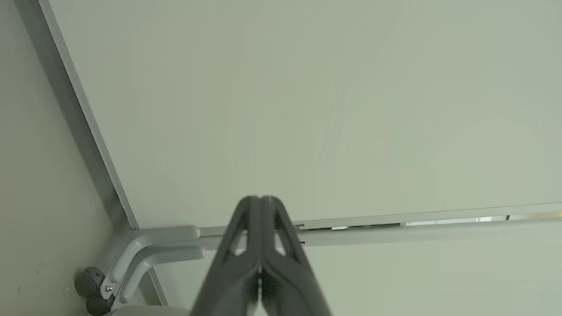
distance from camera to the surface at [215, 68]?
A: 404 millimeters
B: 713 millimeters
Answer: B: 713 millimeters
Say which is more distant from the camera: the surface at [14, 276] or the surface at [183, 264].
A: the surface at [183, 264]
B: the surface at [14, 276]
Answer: A: the surface at [183, 264]
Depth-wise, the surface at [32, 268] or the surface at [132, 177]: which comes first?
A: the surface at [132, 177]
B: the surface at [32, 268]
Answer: B: the surface at [32, 268]
